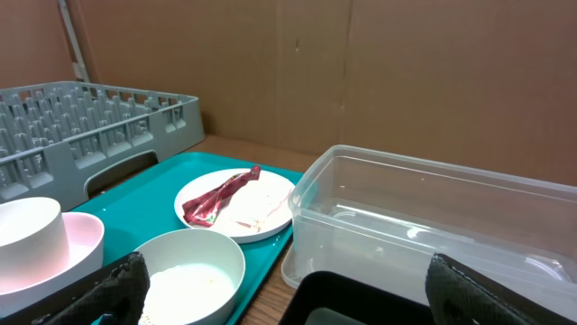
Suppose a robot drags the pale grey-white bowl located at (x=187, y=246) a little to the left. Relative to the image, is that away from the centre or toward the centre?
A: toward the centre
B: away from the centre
B: away from the centre

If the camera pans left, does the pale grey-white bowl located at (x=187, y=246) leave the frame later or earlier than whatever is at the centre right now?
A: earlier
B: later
B: later

